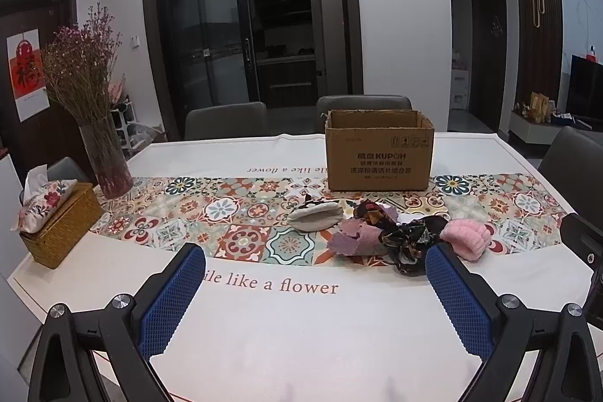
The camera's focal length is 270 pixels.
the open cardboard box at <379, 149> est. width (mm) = 233
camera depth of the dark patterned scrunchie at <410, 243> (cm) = 38.6
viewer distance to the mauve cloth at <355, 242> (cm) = 41.9
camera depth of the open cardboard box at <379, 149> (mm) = 555
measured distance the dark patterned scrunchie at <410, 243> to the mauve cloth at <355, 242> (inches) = 3.5
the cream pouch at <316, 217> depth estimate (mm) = 512
